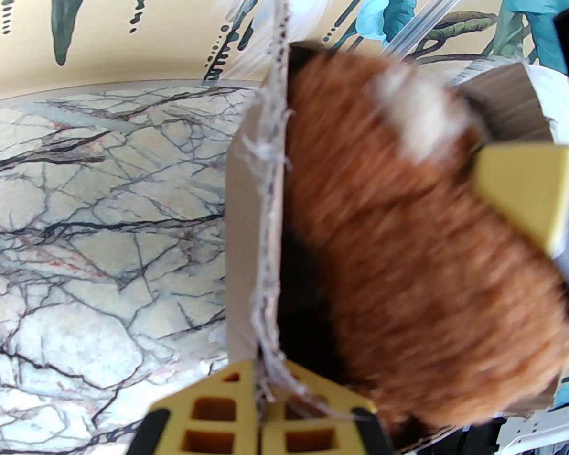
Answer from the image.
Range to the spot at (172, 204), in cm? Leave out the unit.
36.9
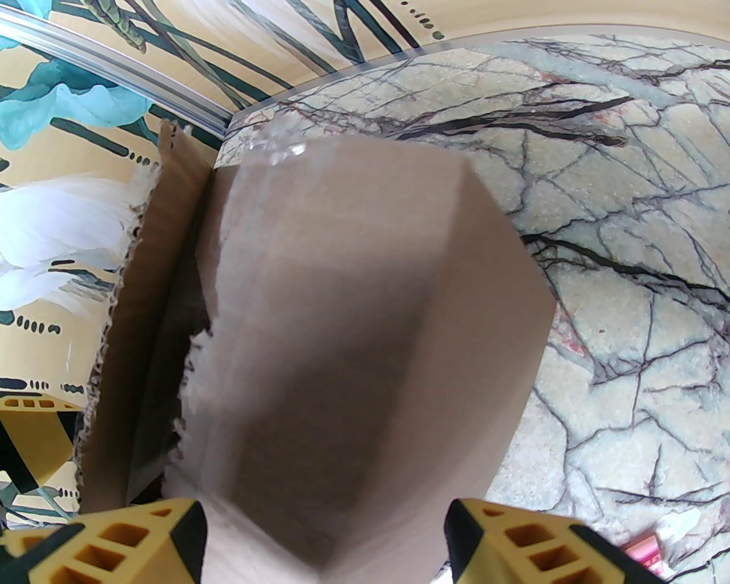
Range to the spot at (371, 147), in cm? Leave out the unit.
9.3
